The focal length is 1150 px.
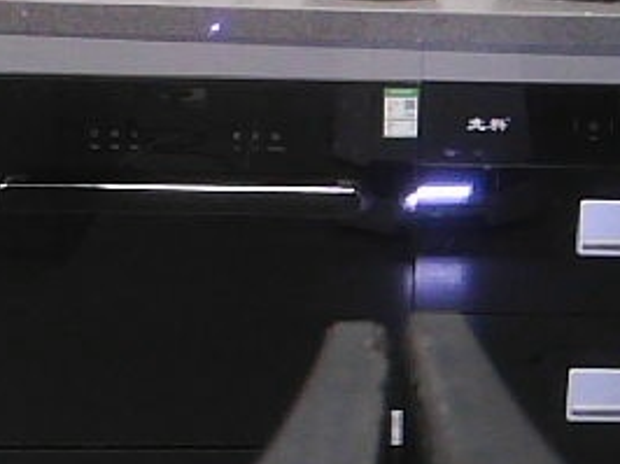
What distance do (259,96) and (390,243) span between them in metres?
0.252

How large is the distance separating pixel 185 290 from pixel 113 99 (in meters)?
0.260

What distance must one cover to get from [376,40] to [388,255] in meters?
0.280

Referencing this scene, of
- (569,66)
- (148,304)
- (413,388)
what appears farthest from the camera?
(148,304)

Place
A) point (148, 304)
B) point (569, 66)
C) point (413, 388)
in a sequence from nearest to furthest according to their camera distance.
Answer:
1. point (413, 388)
2. point (569, 66)
3. point (148, 304)

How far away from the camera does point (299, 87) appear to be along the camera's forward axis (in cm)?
141.5

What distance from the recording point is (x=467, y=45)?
138.6 cm

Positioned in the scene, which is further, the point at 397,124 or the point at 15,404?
the point at 15,404

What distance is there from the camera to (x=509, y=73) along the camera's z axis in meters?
1.403

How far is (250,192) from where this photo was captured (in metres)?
1.444

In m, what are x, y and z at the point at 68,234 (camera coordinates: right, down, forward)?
(-0.297, 0.001, 1.470)

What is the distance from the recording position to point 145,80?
4.640 ft

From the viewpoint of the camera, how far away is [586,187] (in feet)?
4.766

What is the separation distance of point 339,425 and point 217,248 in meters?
1.387

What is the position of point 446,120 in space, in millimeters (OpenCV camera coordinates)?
(170, -138, 1426)

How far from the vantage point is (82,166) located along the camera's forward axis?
1449 mm

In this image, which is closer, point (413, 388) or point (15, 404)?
point (413, 388)

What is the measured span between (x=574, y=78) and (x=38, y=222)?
2.253 ft

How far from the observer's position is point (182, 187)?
4.745ft

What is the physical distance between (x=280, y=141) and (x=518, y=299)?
0.374 m

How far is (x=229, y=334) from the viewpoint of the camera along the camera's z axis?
152.0cm

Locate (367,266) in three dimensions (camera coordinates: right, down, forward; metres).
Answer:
(0.074, 0.045, 1.491)

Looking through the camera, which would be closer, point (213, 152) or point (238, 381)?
point (213, 152)
